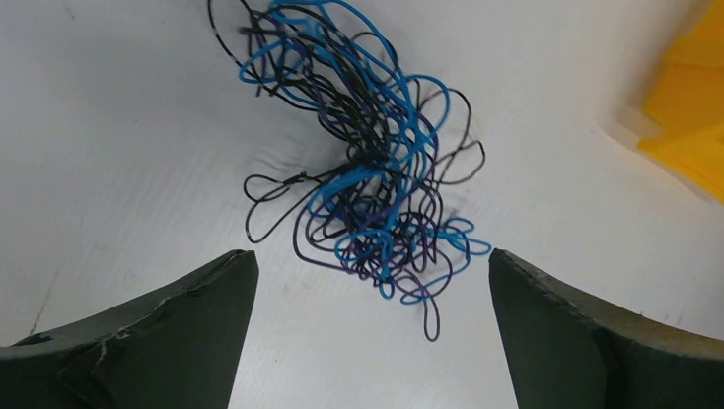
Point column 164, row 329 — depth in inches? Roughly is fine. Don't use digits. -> Three inches.
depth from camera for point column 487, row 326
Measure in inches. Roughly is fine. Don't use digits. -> Eleven inches.
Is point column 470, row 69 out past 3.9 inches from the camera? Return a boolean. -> True
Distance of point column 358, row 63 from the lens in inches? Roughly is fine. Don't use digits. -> Seven inches.
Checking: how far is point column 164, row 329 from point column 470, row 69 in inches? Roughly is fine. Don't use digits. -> Seven inches.
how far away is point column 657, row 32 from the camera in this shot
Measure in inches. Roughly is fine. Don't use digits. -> Nine inches.
